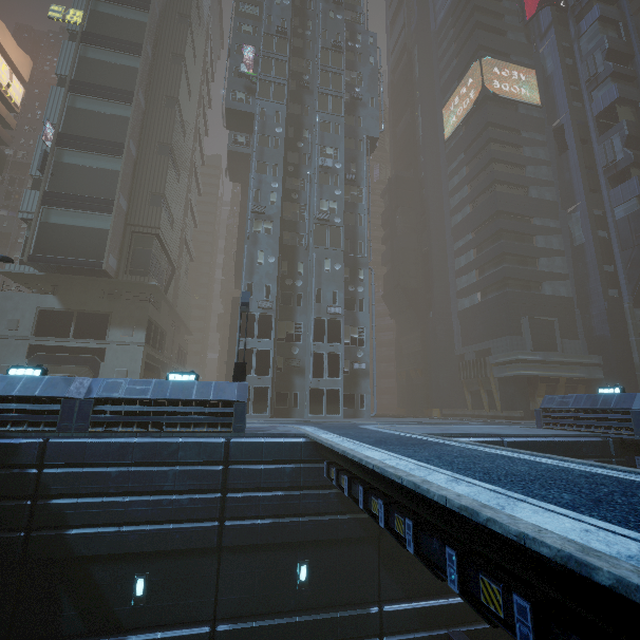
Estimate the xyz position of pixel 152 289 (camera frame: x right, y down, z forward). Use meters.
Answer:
(-16.46, -2.95, 33.44)

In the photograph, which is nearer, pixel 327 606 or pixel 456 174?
pixel 327 606

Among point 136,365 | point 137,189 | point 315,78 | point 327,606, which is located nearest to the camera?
point 327,606

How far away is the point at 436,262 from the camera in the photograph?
4581 cm

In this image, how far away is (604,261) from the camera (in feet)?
119

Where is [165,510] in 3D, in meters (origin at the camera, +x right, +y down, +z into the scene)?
(-5.36, 6.61, 11.67)

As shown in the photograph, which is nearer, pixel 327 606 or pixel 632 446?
pixel 327 606

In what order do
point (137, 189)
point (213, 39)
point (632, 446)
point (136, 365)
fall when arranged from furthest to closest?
point (213, 39) > point (137, 189) > point (136, 365) > point (632, 446)

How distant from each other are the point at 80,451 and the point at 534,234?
1766 inches

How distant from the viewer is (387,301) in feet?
169

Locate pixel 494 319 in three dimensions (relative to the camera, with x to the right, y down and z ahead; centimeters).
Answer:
(1942, -4, 3737)

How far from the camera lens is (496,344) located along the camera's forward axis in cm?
3590

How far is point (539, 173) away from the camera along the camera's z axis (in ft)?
135

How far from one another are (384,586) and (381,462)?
31.4 feet

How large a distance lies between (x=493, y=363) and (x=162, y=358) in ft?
119

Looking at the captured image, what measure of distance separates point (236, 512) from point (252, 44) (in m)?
44.2

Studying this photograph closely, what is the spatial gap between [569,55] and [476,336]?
38.1 metres

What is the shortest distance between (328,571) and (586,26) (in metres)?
63.9

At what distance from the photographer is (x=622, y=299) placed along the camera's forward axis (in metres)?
35.4

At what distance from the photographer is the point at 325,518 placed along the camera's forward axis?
1275cm

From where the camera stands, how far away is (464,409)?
135 ft

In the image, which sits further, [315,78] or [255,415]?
[315,78]

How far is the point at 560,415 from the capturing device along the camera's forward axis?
19133 millimetres
